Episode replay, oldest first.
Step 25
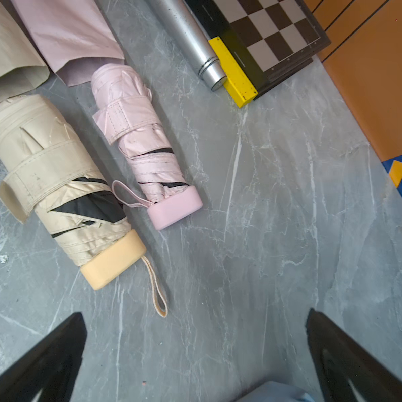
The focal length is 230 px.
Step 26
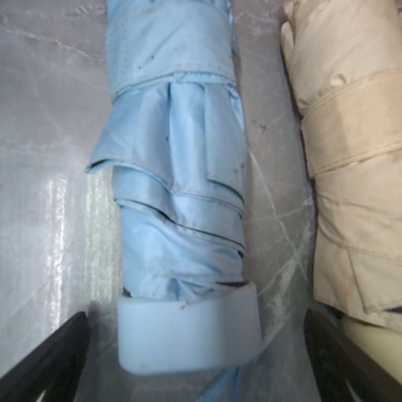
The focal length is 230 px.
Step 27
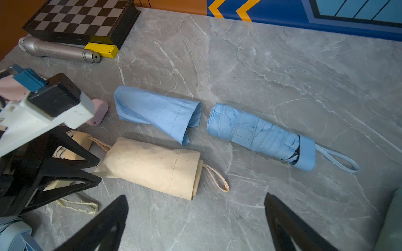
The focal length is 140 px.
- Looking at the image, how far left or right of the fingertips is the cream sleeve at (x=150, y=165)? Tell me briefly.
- I'd say 7.8cm left.
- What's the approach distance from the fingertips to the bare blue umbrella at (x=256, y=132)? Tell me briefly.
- About 13.7cm.
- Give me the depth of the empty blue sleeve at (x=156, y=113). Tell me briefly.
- Its depth is about 26.2cm.
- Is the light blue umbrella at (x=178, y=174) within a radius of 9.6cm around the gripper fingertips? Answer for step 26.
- Yep.
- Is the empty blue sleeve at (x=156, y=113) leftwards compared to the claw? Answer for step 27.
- Yep.
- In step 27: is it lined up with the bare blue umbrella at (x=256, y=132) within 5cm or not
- Nope.
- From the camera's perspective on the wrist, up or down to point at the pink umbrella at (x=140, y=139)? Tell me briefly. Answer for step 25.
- The gripper should go up.
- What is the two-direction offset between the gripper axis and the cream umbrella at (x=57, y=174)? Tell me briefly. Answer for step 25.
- Go 11.3cm left and 2.4cm up.
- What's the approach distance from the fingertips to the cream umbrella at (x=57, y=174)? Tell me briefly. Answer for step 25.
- 10.4cm.
